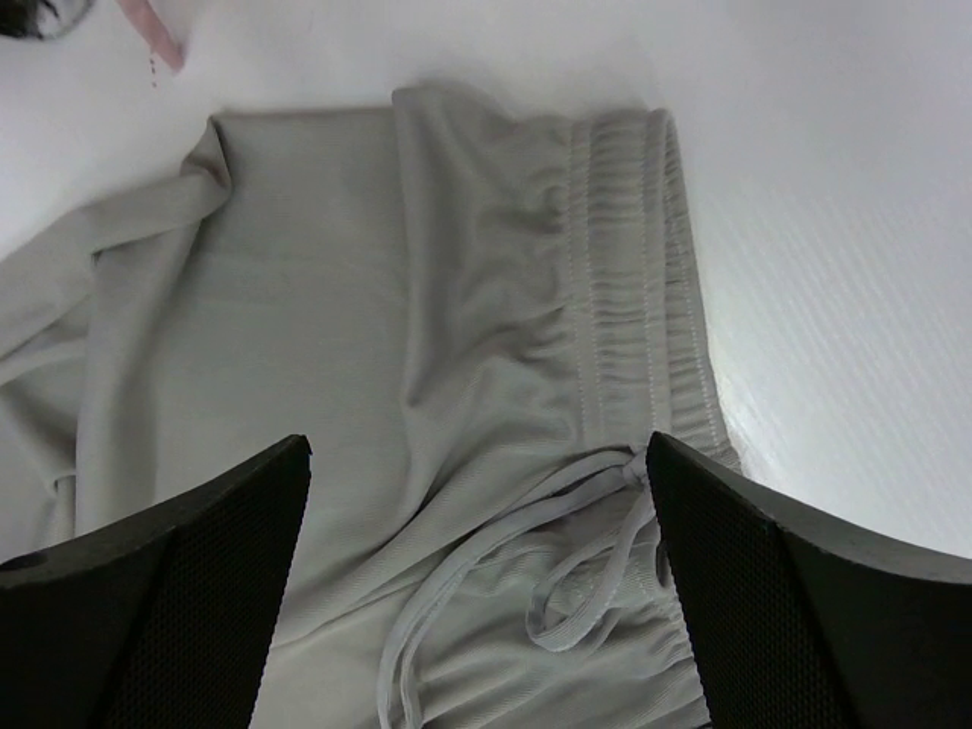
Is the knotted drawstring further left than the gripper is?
No

